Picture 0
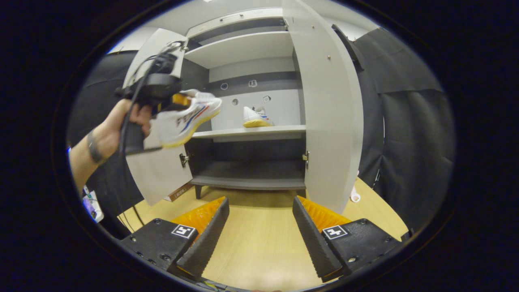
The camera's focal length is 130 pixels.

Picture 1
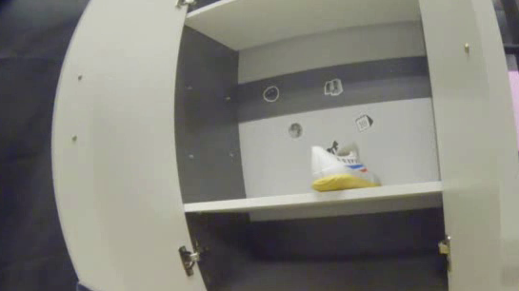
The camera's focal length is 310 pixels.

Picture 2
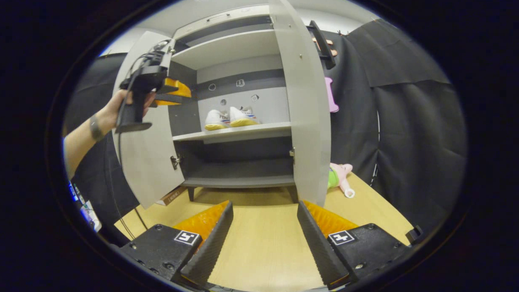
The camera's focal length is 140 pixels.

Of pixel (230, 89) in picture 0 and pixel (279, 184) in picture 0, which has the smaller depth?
pixel (279, 184) in picture 0

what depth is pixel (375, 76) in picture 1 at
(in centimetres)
about 69.1 centimetres

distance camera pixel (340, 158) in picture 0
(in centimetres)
about 15.6 centimetres

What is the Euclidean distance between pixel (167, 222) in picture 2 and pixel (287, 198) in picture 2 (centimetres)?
about 51.9 centimetres

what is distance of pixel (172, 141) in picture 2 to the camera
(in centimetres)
about 47.6 centimetres

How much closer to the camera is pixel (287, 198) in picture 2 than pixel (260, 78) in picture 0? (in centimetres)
10.1 centimetres

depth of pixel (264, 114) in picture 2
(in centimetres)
about 68.2 centimetres

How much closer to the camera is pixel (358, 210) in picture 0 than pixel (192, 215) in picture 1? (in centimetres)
25.3 centimetres

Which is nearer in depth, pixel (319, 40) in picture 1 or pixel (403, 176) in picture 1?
pixel (403, 176) in picture 1

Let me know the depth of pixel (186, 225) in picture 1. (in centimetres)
about 57.1 centimetres

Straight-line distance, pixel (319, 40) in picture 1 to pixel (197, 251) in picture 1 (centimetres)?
about 63.8 centimetres

